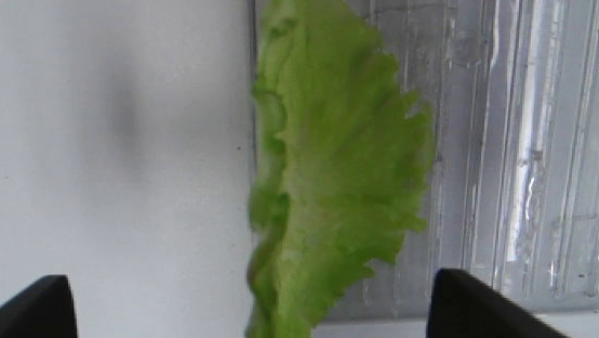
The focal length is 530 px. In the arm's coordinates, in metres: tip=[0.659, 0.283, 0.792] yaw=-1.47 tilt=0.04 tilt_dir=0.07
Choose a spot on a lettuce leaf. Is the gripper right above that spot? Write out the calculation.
Lettuce leaf: pixel (334, 217)
Where the gripper would land: (247, 206)
Offset right in the picture ≈ 0.027 m
Offset up in the picture ≈ 0.002 m
Picture right, in the arm's axes = (cos(yaw), sin(yaw)) = (cos(-1.47), sin(-1.47)) = (0.101, -0.995)
Picture up, in the arm's axes = (-sin(yaw), cos(yaw)) = (0.995, 0.101)
Move = offset right · picture right + offset up · picture up = 0.027 · (0.101, -0.995) + 0.002 · (0.995, 0.101) = (0.005, -0.027) m
Target = tip + move = (0.659, 0.283) + (0.005, -0.027) = (0.664, 0.256) m
Length of the move = √(0.005² + (-0.027)²) = 0.027 m
Lined up (within 0.02 m)? 0.027 ≥ 0.02, so no
